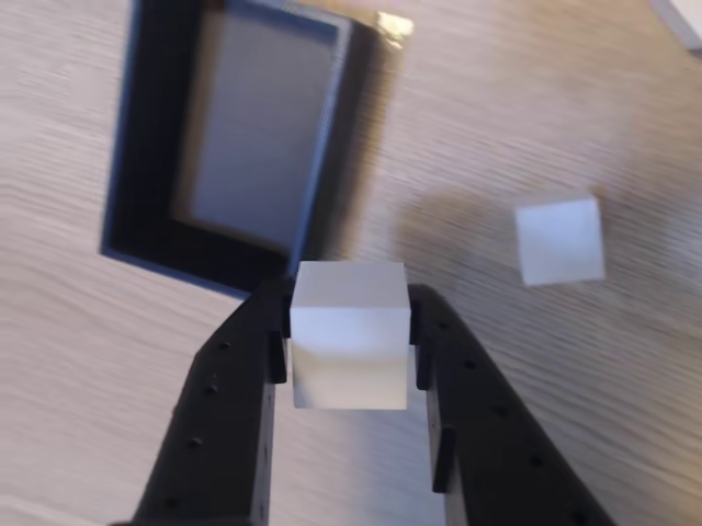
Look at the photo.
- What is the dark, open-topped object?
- A black box or tray
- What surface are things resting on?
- A light wood-grain surface
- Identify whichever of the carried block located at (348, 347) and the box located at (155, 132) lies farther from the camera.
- The box
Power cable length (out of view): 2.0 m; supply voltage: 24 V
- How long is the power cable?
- The power cable is 2.0 m long.
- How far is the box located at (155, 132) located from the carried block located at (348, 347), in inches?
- 4.7 inches
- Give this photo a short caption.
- Robot gripper holding a white block
